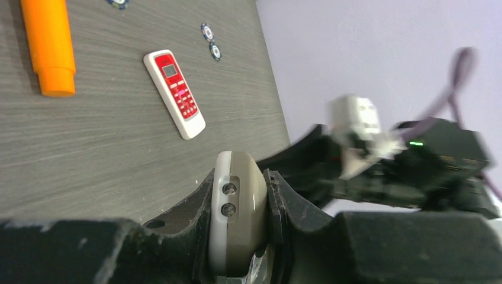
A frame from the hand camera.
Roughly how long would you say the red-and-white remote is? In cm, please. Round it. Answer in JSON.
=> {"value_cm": 13}
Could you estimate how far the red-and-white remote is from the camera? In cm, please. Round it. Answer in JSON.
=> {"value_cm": 36}
